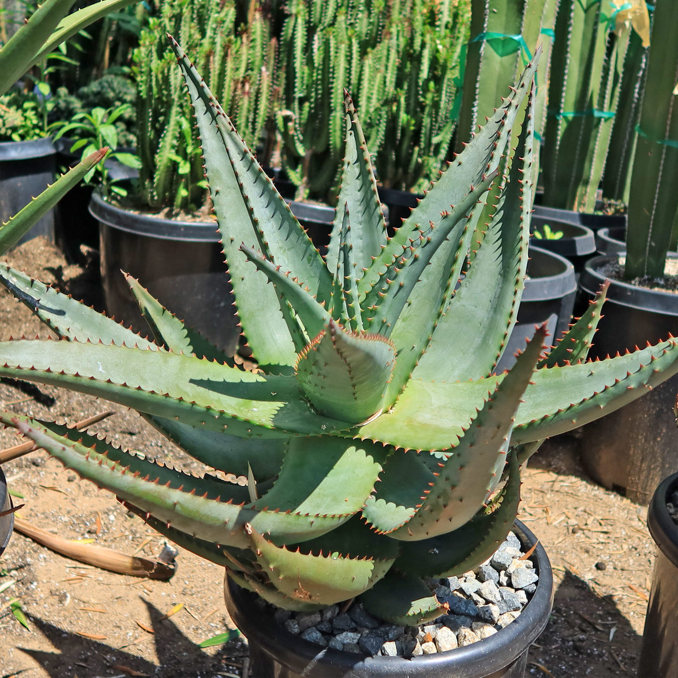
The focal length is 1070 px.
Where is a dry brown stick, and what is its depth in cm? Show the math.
Position in the image: (97, 554)
Edges: (14, 528), (171, 576)
Apparent span = sqrt((171 - 14)**2 + (576 - 528)**2) = 164 px
Actual span ~ 22.8 cm
Depth = focal length * actual span / apparent span = 1070 * 22.8 / 164 = 148.8 cm
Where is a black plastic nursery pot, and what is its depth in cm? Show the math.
Position in the image: (165, 269)
Edges: (89, 210), (238, 331)
Apparent span = sqrt((238 - 89)**2 + (331 - 210)**2) = 192 px
Actual span ~ 35.0 cm
Depth = focal length * actual span / apparent span = 1070 * 35.0 / 192 = 195.1 cm
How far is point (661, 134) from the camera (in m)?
1.74
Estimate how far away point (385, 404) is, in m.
1.07
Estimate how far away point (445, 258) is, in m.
1.11
